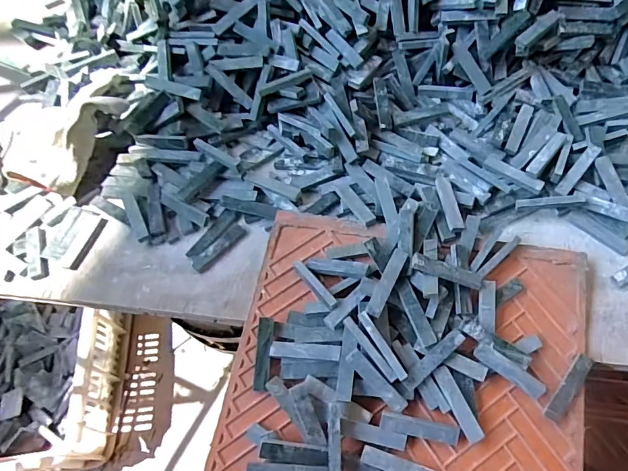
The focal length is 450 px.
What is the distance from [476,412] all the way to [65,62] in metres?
0.584

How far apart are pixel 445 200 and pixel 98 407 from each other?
0.698m

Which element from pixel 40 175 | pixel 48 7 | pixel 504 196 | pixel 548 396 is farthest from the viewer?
pixel 48 7

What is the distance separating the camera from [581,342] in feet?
1.174

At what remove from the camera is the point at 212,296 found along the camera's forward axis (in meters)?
0.450

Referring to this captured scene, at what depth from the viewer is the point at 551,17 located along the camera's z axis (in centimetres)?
45.6

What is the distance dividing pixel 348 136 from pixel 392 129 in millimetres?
56

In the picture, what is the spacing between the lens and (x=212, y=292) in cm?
45.2

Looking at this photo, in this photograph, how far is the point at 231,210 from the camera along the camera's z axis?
0.484 meters

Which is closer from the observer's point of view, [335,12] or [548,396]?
[548,396]

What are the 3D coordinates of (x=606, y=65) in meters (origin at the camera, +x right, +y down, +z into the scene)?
(0.330, -0.191, 0.472)

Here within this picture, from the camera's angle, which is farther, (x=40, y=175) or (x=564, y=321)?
(x=40, y=175)

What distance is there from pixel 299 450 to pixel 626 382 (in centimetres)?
43.6

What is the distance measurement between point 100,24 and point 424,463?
0.600 meters

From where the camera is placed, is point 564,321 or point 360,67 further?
point 360,67

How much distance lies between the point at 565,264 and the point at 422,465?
0.217 metres

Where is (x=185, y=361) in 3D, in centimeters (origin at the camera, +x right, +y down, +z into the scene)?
(-23.8, 24.3, 89.9)

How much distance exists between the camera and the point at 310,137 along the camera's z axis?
0.494 metres

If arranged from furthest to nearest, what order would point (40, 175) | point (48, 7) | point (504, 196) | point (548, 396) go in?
point (48, 7)
point (40, 175)
point (504, 196)
point (548, 396)

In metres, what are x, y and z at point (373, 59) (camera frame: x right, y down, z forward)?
(0.071, -0.198, 0.512)

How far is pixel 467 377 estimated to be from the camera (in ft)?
1.182

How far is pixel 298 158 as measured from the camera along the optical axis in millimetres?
505

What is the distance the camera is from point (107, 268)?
18.77 inches
